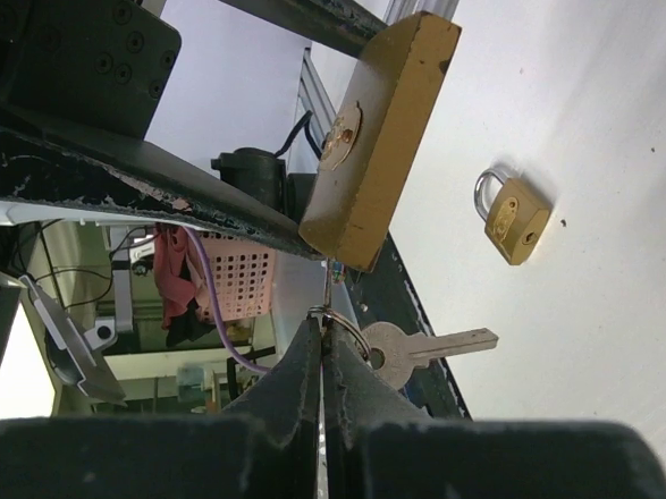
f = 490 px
Prompt: Teleop check — nudging the hand 2 in forward, would it still be short of the padlock at (515, 214)? Yes or no?
Response: yes

Prompt: hmm, the padlock at (515, 214)... left of my hand or right?
Response: right

Prompt: How close are the fingertips to the small key at (409, 351), distance-wise?
Response: approx. 1.1 in

